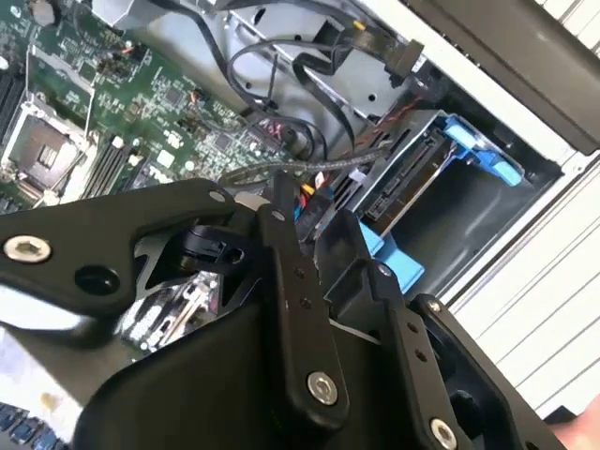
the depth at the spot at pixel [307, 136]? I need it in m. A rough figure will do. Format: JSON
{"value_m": 0.33}
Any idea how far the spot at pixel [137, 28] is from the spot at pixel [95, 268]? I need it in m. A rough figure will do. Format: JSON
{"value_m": 0.34}
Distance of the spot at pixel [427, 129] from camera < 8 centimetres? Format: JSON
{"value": false}
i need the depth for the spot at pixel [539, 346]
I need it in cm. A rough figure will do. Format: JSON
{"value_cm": 39}
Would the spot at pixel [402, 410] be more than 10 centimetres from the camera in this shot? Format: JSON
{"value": false}
